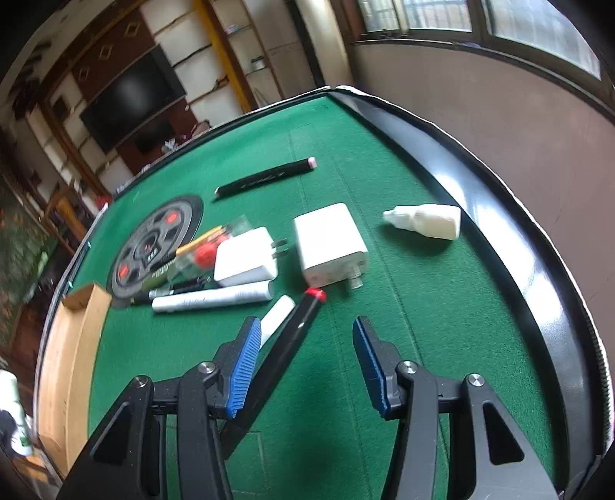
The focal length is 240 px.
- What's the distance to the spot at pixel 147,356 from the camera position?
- Roughly 7.4 inches.
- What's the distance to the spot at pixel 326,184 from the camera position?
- Roughly 10.3 inches.
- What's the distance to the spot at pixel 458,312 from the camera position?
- Roughly 5.2 inches.
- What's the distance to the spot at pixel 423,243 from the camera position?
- Roughly 6.8 inches.
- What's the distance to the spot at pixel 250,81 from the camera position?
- Roughly 67.5 inches.
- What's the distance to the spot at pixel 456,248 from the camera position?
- Roughly 6.3 inches.
